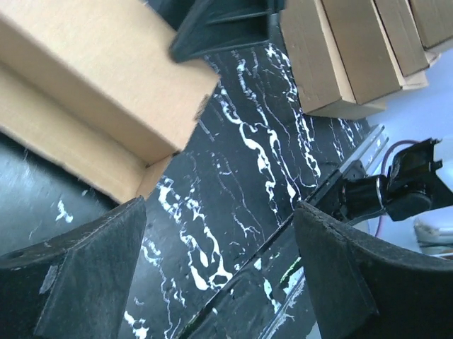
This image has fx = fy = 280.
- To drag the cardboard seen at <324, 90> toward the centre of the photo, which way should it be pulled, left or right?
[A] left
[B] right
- [A] left
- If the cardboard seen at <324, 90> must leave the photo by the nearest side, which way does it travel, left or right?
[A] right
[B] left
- [A] right
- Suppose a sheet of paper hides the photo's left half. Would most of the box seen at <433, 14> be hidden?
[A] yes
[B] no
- [B] no
